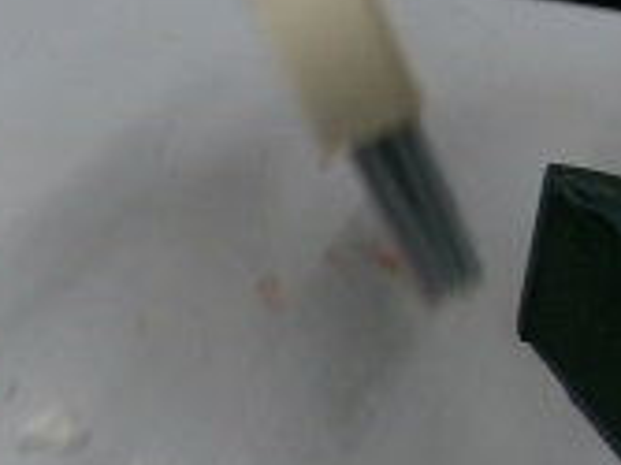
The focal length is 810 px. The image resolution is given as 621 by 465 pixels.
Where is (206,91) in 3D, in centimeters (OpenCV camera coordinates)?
(-5.1, -6.8, 38.9)

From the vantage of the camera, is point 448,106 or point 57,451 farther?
point 448,106

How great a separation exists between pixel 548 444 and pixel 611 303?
6.46 inches

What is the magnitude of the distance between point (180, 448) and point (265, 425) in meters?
0.027

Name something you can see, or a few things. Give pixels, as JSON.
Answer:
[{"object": "brush", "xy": [317, 5]}]

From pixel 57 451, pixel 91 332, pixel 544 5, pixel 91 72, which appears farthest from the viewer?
pixel 544 5

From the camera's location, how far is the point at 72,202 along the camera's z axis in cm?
32.3

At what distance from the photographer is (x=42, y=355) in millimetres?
261

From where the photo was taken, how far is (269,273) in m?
0.295

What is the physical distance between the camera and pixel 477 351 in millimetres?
271

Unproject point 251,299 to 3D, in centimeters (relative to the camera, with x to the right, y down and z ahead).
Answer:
(-2.2, 2.4, 28.5)

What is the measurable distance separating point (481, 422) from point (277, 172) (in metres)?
0.139

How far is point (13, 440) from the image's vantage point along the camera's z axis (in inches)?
9.26

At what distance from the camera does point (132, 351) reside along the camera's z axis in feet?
0.866

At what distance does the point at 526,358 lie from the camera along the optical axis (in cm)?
27.0

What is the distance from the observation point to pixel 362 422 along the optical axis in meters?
0.247

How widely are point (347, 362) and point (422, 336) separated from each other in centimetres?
2.8

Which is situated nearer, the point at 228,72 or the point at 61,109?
the point at 61,109
